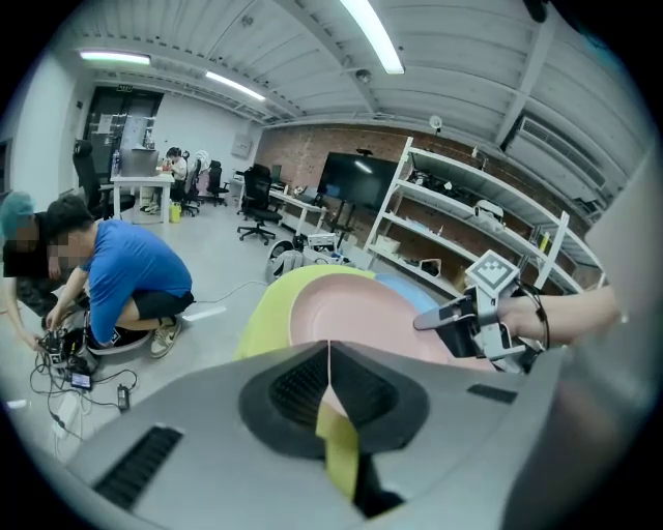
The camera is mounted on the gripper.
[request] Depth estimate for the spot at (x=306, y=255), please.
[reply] 146.9 centimeters
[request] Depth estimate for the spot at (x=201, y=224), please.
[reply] 216.0 centimeters
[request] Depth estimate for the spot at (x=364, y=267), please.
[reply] 257.8 centimeters
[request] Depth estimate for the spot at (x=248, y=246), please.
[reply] 203.7 centimeters
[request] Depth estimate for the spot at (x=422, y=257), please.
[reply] 206.3 centimeters
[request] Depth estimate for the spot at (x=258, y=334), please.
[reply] 19.8 centimeters
